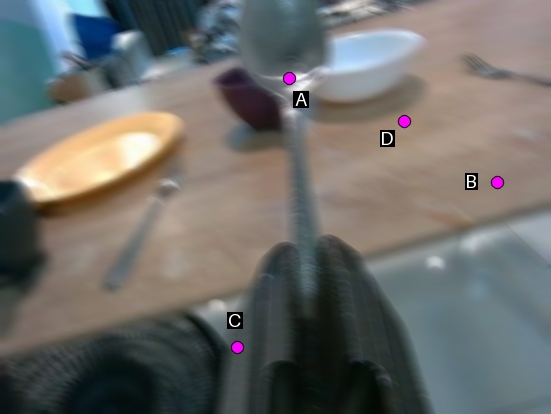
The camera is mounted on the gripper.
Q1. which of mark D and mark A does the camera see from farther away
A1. mark D

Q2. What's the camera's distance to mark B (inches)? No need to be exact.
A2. 9 inches

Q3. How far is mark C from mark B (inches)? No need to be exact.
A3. 9 inches

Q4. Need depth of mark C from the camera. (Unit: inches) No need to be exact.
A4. 3 inches

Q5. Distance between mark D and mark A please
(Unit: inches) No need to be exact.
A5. 9 inches

